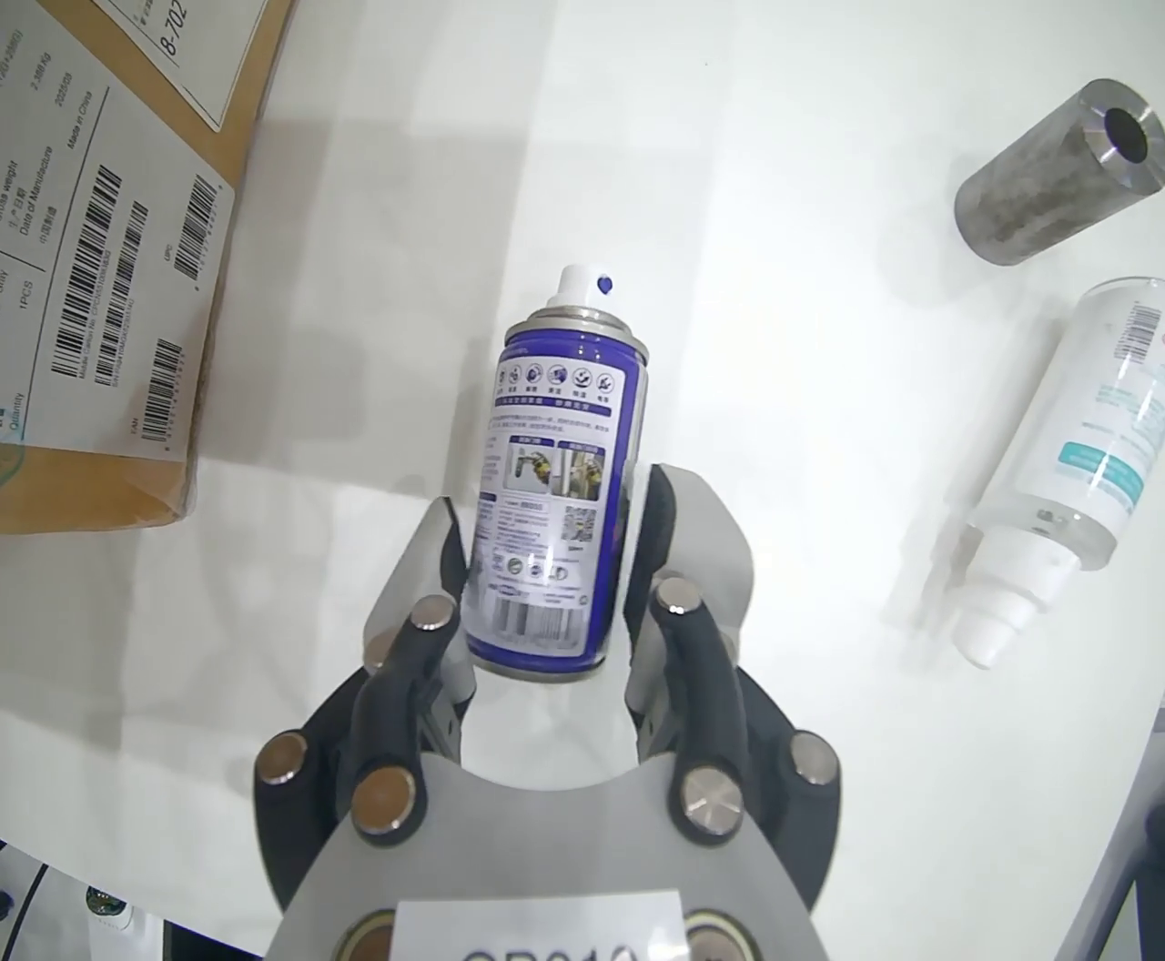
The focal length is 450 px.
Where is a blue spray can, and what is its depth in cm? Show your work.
Pixel: (560, 473)
Edge pixels: (483, 463), (630, 485)
Size in the image = √((630 − 483)² + (485 − 463)²) = 149 px
True size ≈ 3.8 cm
Depth = focal length × true size / size in the image = 450 × 3.8 / 149 = 11.5 cm
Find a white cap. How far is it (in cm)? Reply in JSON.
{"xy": [1018, 575], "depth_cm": 12.9}
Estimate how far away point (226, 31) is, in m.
0.13
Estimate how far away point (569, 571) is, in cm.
10.9
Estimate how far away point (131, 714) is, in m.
0.16
